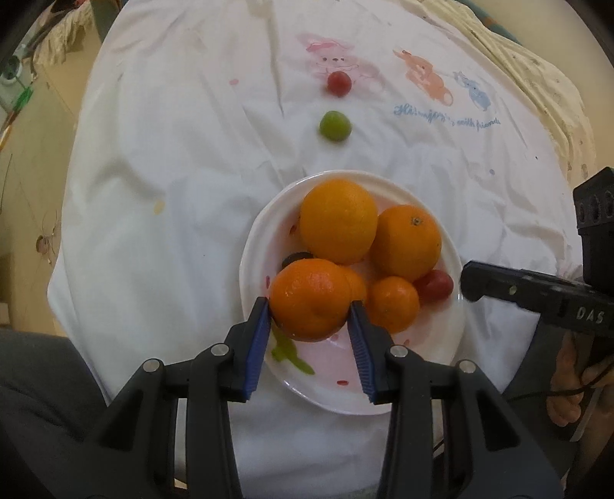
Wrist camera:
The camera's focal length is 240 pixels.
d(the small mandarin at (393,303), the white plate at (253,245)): 10.6 cm.
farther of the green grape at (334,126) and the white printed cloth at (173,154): The green grape.
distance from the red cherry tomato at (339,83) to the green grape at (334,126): 8.2 cm.
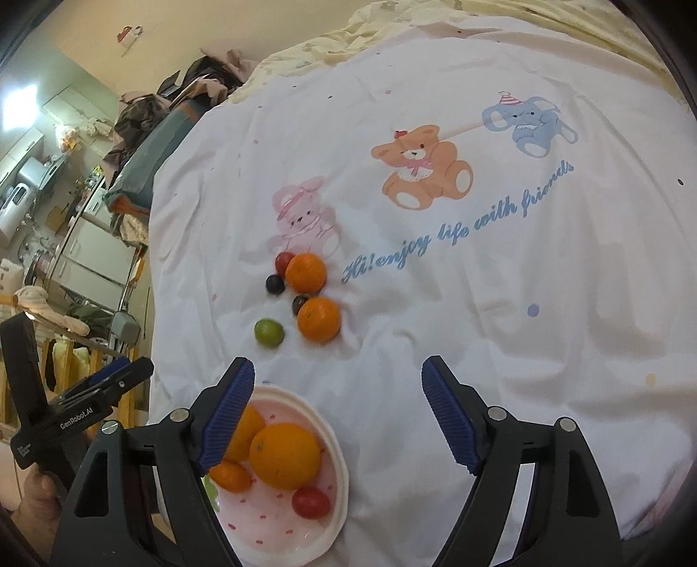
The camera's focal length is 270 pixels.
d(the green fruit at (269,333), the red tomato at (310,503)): 17.5 cm.
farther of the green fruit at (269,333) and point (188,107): Point (188,107).
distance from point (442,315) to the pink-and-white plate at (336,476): 16.6 cm.
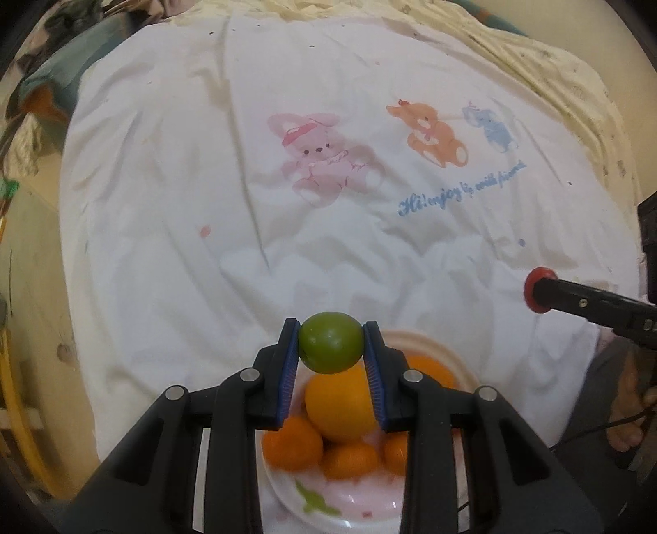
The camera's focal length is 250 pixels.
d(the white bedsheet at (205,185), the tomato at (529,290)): 30.1 cm.
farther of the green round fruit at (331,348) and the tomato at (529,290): The tomato.
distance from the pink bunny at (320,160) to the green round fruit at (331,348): 23.2 cm.
